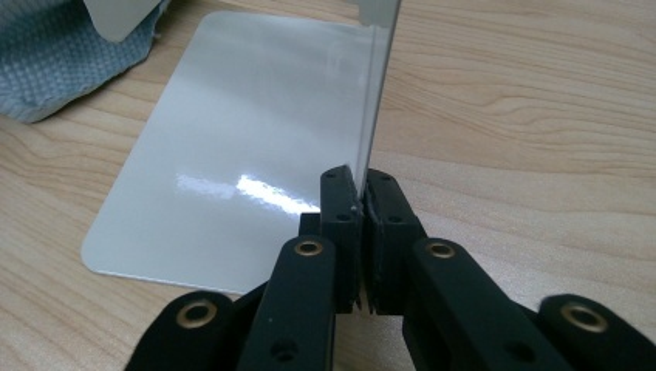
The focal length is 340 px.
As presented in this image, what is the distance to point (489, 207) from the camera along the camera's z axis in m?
0.117

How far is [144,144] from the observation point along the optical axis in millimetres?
130

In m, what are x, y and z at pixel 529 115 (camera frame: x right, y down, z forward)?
(0.085, -0.029, 0.140)

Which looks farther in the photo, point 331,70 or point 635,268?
point 331,70

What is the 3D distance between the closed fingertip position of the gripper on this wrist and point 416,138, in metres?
0.041

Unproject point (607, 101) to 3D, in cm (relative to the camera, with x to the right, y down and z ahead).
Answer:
(12.1, -3.6, 14.4)

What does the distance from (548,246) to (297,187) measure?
0.282ft

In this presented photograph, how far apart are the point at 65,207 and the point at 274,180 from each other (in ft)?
0.239

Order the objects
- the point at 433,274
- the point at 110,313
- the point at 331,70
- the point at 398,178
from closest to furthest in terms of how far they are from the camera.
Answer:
the point at 433,274
the point at 110,313
the point at 398,178
the point at 331,70

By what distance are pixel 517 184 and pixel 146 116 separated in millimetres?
147

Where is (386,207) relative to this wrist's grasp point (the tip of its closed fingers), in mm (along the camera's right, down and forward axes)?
(5, -1, -35)

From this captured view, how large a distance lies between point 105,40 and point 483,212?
0.171m

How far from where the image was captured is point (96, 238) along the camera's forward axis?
110mm

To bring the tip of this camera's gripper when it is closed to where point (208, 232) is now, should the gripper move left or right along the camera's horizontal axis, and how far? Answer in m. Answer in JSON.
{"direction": "left", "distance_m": 0.048}

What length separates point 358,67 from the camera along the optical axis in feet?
0.498

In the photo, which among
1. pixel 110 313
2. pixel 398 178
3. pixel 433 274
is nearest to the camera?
pixel 433 274

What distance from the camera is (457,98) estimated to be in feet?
0.472

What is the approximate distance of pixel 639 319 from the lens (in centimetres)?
9.9

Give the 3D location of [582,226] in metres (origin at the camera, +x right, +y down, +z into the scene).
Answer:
(0.087, 0.014, 0.114)

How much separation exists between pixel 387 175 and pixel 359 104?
0.056 meters

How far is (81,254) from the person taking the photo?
0.107 meters

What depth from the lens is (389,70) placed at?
15.2 cm

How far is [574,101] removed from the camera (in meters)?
0.144

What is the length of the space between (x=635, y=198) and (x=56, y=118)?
22.4 centimetres

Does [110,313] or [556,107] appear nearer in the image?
[110,313]

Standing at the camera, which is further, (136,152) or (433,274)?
(136,152)

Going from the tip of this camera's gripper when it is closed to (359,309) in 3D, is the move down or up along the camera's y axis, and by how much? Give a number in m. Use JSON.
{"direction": "down", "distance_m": 0.030}
